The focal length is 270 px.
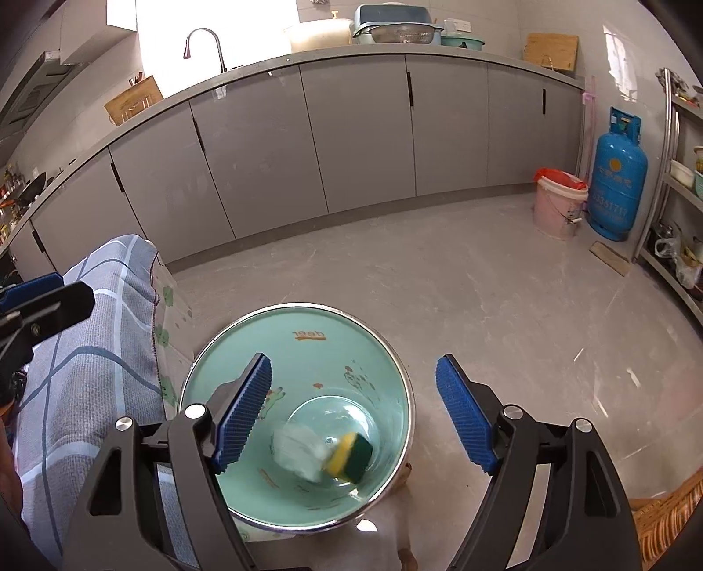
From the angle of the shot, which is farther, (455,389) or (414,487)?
(414,487)

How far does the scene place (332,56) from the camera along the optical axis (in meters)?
0.692

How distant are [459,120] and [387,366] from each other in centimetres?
114.3

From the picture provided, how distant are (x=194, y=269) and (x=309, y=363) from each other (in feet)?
3.483

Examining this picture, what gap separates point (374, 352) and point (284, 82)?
3.153 ft

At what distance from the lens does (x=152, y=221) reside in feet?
3.032

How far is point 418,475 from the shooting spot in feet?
1.451

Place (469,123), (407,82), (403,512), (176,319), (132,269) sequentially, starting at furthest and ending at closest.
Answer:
(469,123) > (407,82) > (176,319) > (403,512) > (132,269)

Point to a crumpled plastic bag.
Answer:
(299, 448)

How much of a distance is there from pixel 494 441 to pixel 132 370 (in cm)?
28.2

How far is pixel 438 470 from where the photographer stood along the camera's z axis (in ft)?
1.451

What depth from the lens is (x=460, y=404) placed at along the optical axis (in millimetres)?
84

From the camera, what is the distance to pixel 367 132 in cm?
92.3

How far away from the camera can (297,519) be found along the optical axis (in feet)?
0.526

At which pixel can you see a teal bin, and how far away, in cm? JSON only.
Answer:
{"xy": [308, 352], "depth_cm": 32.2}

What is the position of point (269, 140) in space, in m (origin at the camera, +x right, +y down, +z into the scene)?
(-0.306, -0.549, 0.865)

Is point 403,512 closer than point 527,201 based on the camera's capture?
Yes

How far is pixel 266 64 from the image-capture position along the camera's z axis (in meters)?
0.663

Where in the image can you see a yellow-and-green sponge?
[349,457]

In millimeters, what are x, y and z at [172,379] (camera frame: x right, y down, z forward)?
(-265, 133, 319)
